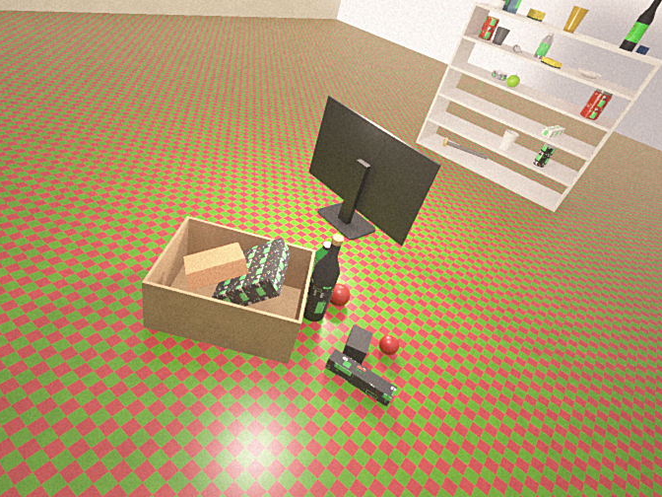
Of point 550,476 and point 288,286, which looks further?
point 288,286

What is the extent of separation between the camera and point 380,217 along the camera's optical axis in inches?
61.94

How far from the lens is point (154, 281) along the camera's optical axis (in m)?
1.027

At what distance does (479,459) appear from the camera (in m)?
1.038

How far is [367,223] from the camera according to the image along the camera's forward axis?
5.687 feet

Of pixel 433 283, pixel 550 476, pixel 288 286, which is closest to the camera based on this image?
pixel 550 476

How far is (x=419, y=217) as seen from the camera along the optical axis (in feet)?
6.252

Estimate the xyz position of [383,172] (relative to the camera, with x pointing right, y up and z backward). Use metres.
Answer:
(0.193, 0.280, -1.504)

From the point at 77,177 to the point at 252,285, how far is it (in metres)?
0.942

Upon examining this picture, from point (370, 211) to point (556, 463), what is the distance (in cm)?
97.1

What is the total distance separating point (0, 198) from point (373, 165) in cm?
128.0

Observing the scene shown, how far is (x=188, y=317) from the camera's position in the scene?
1.021 m

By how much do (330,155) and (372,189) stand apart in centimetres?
25.4

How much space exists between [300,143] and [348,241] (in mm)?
830

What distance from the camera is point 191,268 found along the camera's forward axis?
1040 mm

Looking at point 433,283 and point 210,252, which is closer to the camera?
point 210,252

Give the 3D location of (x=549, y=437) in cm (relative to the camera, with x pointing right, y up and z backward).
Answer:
(59.8, -51.8, -114.8)

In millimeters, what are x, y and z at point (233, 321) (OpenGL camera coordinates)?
(-245, -186, -1016)

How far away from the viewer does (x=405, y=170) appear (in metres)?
1.434

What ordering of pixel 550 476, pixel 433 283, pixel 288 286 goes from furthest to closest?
pixel 433 283
pixel 288 286
pixel 550 476

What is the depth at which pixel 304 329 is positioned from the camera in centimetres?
120.7

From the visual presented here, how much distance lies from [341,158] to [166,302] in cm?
92.8
